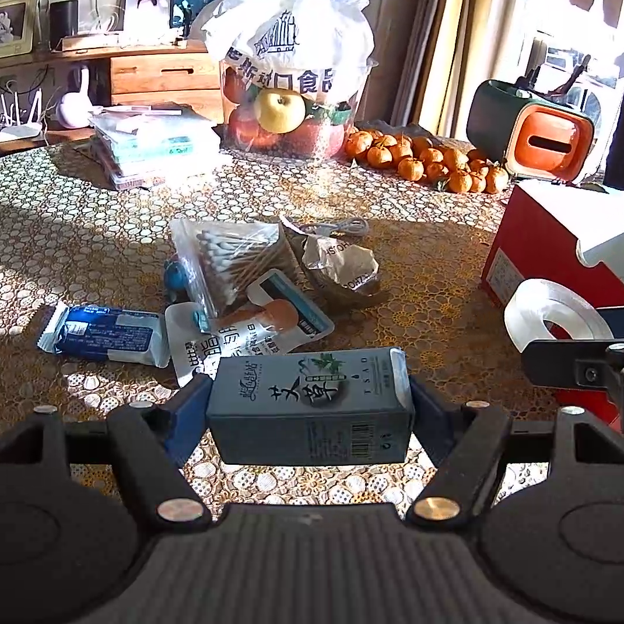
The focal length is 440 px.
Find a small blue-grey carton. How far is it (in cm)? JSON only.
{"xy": [311, 405], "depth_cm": 13.1}
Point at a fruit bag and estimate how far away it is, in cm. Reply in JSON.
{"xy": [291, 76], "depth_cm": 49.3}
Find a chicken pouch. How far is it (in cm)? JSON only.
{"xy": [250, 335], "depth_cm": 29.7}
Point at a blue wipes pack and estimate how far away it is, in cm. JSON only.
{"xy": [104, 338], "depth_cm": 27.5}
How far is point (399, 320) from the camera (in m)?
0.352
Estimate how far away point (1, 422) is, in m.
0.219
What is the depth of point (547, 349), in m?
0.151
